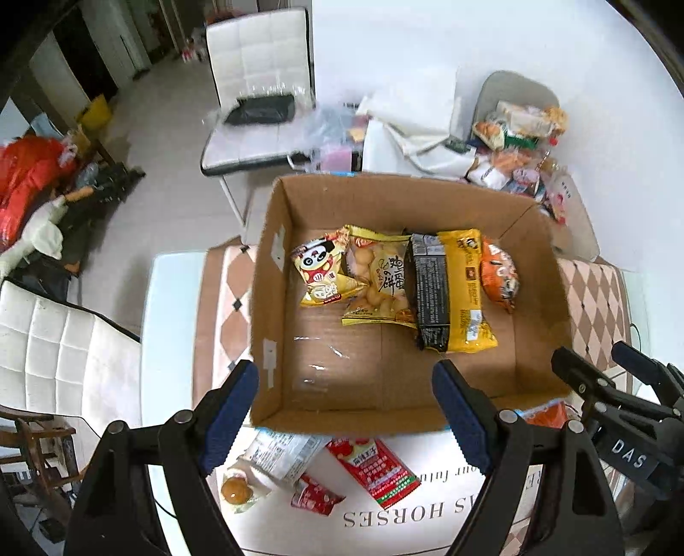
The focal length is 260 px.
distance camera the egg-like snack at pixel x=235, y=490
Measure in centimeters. 24.2 cm
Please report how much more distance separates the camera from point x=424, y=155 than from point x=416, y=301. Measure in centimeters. 43.6 cm
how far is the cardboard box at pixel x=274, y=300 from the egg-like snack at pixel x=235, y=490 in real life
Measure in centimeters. 25.5 cm
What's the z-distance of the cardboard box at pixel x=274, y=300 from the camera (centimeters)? 26.6 cm
